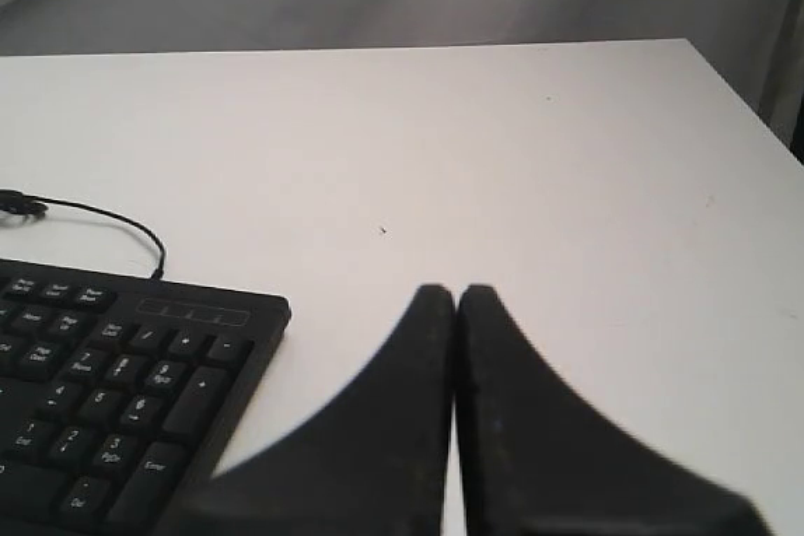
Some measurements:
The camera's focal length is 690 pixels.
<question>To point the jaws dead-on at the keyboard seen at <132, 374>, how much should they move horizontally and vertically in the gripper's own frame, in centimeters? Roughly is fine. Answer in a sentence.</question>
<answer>The sideways and vertical offset from the gripper's axis to the keyboard seen at <132, 374> is 14 cm to the left and 12 cm down.</answer>
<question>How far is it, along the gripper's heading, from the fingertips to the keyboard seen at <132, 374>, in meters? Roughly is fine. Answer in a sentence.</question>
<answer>Along where the gripper points, the separation between its tips and the keyboard seen at <132, 374> is 0.17 m.</answer>
